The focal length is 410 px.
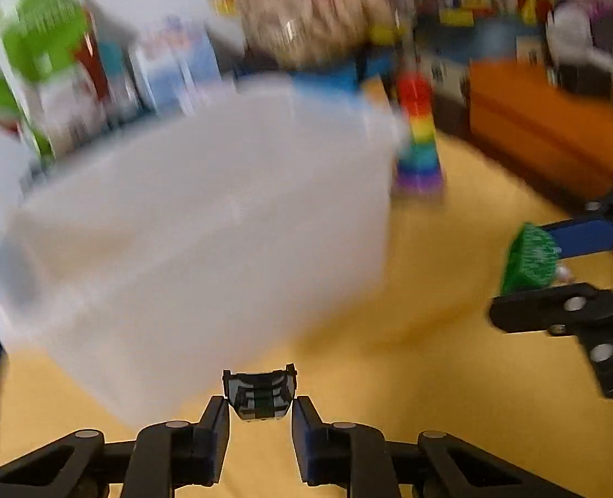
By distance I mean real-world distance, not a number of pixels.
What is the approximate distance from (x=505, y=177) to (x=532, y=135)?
4.28 inches

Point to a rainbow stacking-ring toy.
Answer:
(416, 142)

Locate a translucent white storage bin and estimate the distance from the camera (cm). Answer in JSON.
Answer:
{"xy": [199, 229], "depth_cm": 18.8}

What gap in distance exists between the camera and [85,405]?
270mm

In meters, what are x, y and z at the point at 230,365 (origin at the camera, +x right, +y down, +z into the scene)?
(-0.051, 0.079, 0.268)

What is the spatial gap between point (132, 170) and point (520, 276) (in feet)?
0.964

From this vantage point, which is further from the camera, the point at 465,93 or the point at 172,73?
the point at 465,93

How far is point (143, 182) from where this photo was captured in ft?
1.081

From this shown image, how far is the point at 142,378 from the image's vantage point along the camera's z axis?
0.731ft

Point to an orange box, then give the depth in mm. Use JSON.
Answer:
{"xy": [547, 126], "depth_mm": 420}

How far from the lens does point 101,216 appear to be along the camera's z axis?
316 mm

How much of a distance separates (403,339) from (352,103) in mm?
172

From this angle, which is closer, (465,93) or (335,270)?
(335,270)

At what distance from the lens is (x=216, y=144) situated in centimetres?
35.5

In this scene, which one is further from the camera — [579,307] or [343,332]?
[343,332]

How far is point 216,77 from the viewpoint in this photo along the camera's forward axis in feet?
1.715

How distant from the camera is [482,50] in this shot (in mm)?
552

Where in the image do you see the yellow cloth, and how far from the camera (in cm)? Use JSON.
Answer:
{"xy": [453, 418], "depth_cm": 23.3}

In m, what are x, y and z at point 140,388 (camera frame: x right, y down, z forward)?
(-0.101, 0.084, 0.226)

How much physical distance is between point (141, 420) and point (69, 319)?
11.6 centimetres

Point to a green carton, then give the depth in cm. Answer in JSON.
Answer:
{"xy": [38, 53], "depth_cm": 40.9}

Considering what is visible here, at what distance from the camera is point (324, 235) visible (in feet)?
0.850
